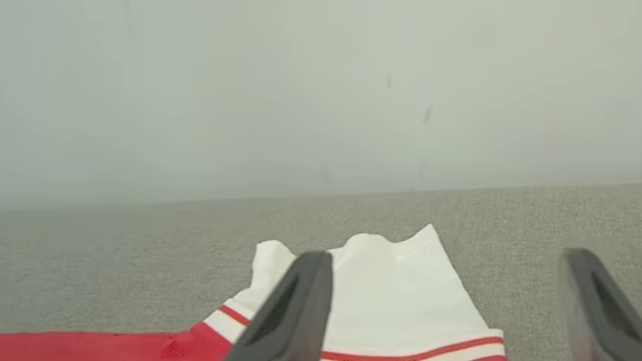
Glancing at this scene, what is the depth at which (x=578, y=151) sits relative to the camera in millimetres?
501

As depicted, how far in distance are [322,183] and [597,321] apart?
1.738ft

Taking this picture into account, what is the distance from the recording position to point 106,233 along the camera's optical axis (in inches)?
17.72

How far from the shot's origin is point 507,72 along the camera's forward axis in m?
0.487

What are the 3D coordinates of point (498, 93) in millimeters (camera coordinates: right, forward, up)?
(157, 498, 79)

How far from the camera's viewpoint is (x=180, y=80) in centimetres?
59.4

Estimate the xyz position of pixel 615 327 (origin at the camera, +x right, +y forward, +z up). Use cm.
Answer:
(4.4, 7.9, -2.2)

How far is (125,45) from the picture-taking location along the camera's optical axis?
1.943 ft

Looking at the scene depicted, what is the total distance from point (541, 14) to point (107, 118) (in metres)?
0.439

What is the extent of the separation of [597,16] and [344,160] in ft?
0.896

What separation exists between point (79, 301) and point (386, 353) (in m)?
0.203

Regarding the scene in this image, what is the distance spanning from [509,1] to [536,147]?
0.137 metres

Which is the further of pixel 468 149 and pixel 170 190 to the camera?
pixel 170 190

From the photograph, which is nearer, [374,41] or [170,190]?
[374,41]

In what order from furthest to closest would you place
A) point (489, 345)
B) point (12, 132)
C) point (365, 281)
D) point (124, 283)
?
point (12, 132), point (124, 283), point (365, 281), point (489, 345)

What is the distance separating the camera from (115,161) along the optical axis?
0.671 m

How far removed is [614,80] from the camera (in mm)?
459

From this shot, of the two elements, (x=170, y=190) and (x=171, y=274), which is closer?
(x=171, y=274)

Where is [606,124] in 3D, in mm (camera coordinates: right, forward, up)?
(255, 480, 53)

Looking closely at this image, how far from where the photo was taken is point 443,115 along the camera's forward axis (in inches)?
20.73

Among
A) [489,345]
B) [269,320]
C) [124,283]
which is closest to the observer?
[269,320]

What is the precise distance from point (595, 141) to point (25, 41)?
0.549 m

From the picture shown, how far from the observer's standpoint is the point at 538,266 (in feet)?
0.996
